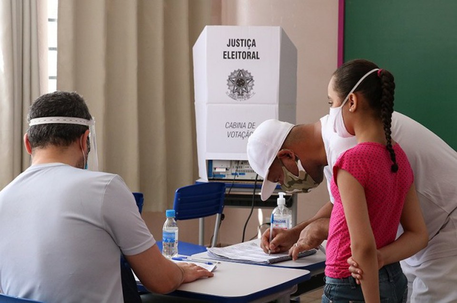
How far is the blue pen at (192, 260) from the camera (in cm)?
449.6
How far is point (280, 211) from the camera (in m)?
5.251
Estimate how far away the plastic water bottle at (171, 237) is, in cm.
499.2
